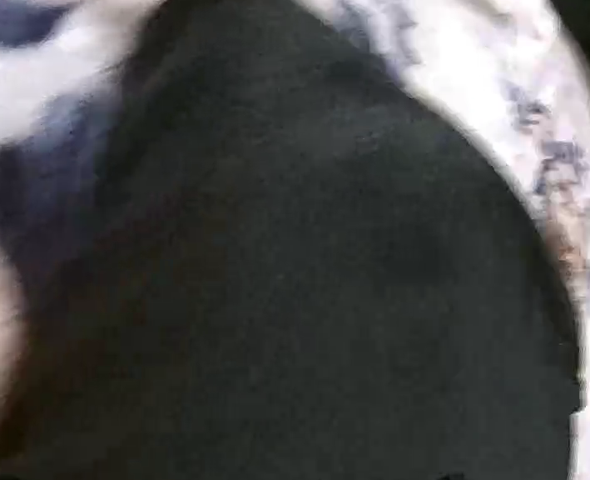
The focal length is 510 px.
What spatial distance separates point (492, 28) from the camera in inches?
12.33

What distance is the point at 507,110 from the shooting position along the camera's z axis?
29.2 cm

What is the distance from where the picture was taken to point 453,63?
9.69 inches

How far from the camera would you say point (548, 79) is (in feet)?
1.277

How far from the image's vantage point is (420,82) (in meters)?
0.213

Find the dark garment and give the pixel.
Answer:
[294, 350]

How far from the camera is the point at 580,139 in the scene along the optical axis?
42.6 centimetres
